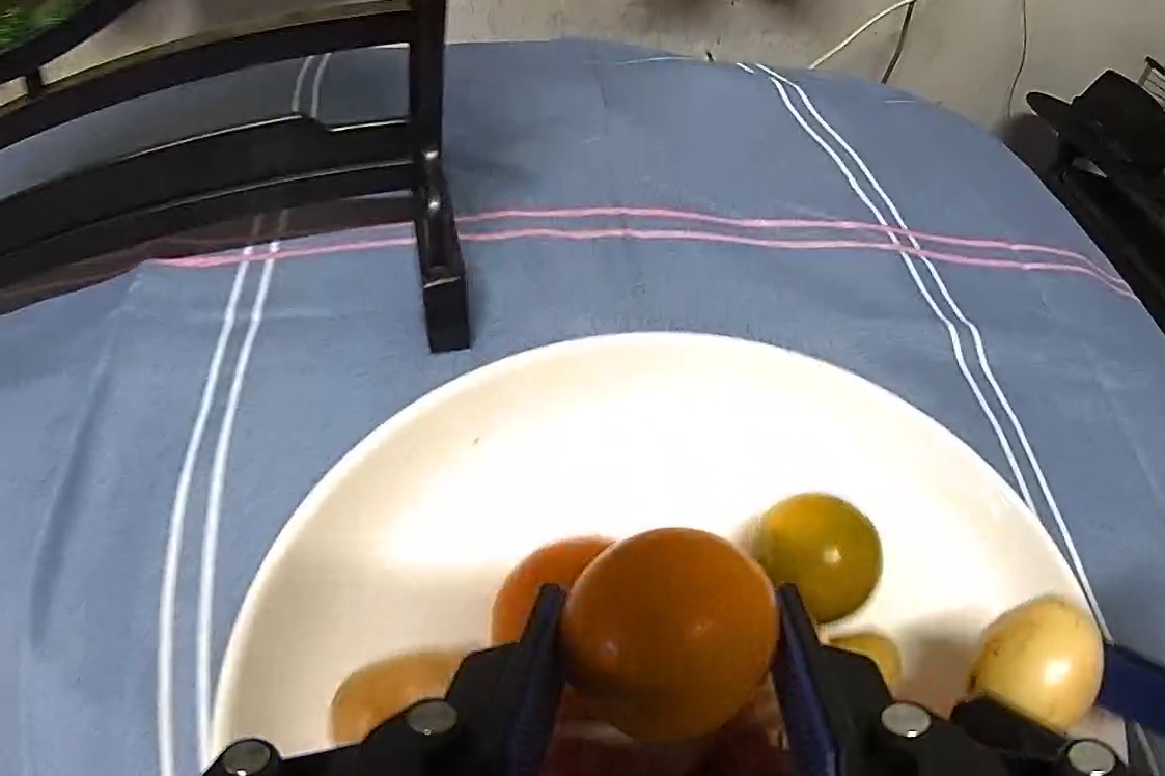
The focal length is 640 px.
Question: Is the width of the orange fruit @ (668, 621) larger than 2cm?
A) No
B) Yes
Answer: B)

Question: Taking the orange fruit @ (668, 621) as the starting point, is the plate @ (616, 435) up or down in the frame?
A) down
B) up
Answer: B)

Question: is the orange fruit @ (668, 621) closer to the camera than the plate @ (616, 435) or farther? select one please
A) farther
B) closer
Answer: B)

